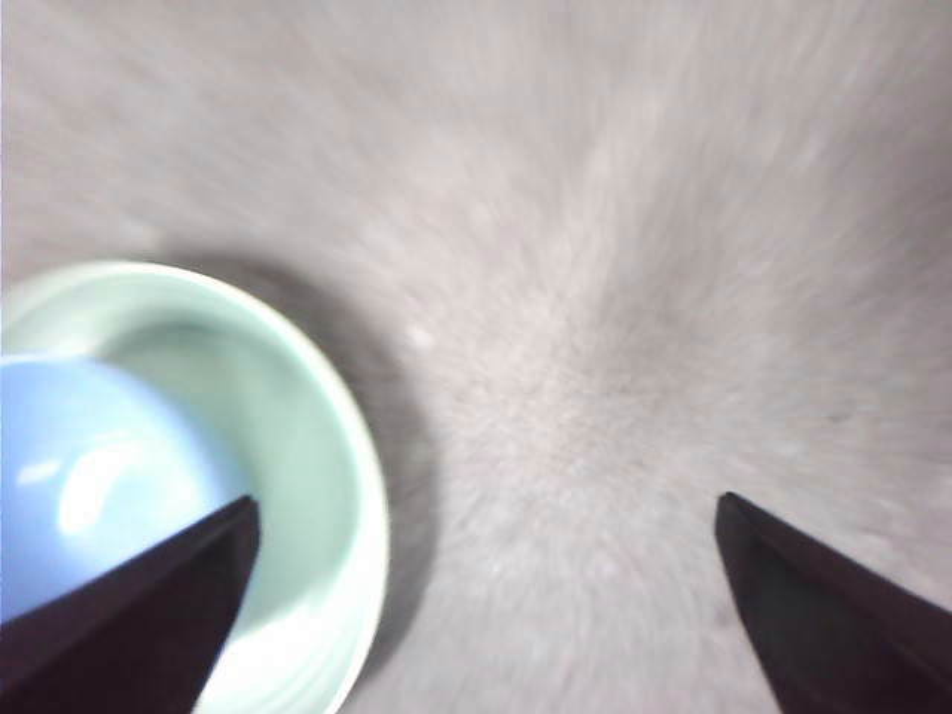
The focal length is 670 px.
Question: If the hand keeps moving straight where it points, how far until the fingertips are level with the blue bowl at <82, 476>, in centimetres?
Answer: Around 11.4 cm

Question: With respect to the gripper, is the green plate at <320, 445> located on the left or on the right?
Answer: Left

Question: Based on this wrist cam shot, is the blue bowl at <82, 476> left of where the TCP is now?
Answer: Yes

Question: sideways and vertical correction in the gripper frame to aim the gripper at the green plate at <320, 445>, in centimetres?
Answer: Left 6.1 cm, down 4.5 cm

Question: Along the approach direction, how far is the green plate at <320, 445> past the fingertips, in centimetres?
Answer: Around 10.8 cm

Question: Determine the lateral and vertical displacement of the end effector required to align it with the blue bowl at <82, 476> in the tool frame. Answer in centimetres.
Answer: Left 15.2 cm, down 6.1 cm

